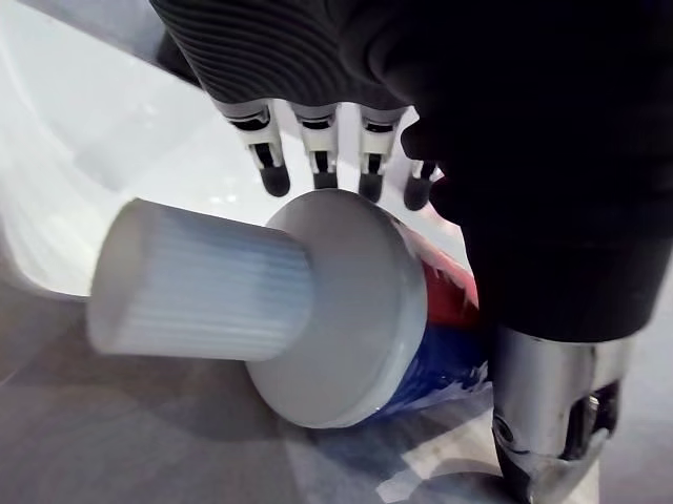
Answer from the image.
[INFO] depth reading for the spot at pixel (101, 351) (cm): 6.1
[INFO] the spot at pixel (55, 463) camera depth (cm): 5.9
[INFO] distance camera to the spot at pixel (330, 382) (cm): 7.0
